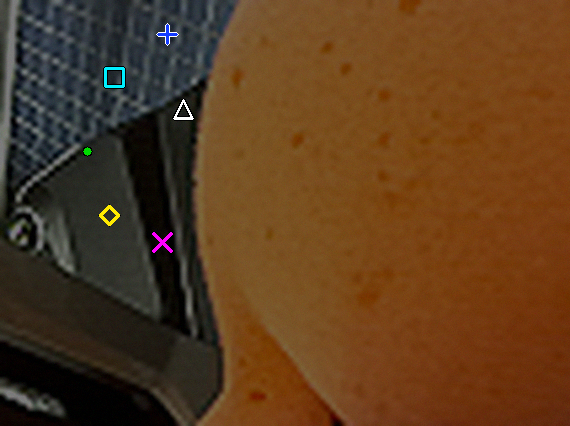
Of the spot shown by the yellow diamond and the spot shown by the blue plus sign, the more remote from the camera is the spot shown by the blue plus sign.
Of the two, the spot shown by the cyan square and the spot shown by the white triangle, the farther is the spot shown by the cyan square.
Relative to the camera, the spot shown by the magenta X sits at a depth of 0.447m.
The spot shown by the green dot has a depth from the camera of 0.471m.
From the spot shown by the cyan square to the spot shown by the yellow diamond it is 0.437m.
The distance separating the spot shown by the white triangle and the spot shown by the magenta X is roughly 0.131m.
